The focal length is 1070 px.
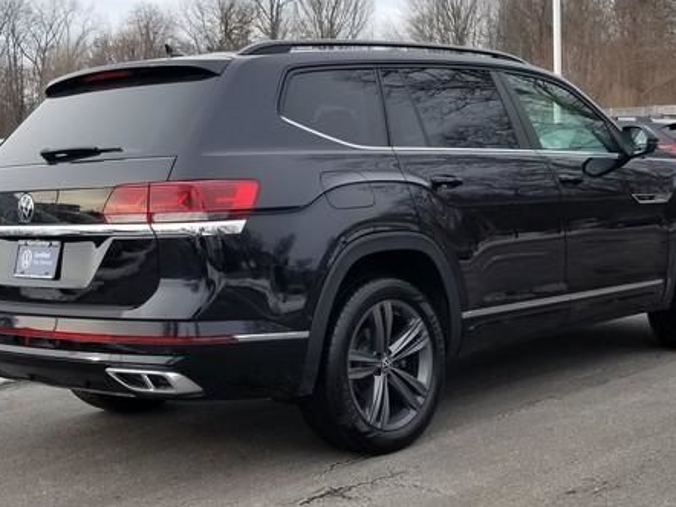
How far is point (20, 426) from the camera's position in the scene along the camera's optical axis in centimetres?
568

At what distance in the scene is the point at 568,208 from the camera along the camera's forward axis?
572 cm

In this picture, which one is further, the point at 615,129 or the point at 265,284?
the point at 615,129

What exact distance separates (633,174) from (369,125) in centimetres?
206

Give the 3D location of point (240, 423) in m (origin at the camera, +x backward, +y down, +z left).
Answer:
(-5.48, 0.88, 0.50)

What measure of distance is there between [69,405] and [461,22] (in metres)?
47.8

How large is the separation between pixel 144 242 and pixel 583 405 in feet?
8.50

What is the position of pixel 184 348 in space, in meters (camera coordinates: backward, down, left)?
(-4.14, 0.37, 0.60)

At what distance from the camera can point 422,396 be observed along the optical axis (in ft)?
16.3

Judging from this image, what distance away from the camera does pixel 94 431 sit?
5.48m

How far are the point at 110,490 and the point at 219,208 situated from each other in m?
1.33

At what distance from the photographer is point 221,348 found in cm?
418

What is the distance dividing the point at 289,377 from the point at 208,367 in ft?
1.17

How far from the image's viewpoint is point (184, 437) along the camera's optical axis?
5.28m

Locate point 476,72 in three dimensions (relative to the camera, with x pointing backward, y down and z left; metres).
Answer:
(-5.62, -0.94, -0.72)

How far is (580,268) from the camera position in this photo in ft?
19.0

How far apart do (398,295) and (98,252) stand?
4.44 feet

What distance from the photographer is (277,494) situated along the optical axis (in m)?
4.36

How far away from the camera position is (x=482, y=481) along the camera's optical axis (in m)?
4.40

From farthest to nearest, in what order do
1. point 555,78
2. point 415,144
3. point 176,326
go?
point 555,78 > point 415,144 > point 176,326

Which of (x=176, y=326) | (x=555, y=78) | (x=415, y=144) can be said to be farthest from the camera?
(x=555, y=78)

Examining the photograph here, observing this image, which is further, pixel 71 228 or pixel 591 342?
pixel 591 342
